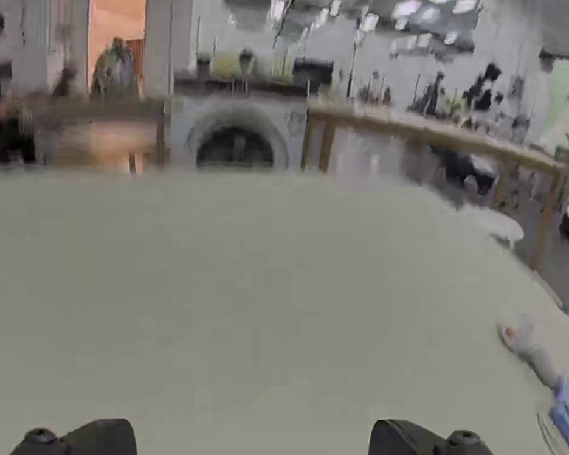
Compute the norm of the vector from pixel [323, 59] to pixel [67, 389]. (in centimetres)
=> ~851.9 cm
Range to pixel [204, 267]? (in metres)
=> 0.530 m.
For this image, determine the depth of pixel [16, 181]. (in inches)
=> 32.8 in, roughly.
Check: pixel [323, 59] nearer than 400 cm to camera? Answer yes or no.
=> No
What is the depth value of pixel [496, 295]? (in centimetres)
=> 54.9 cm.
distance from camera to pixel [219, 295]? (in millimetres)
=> 469 mm.
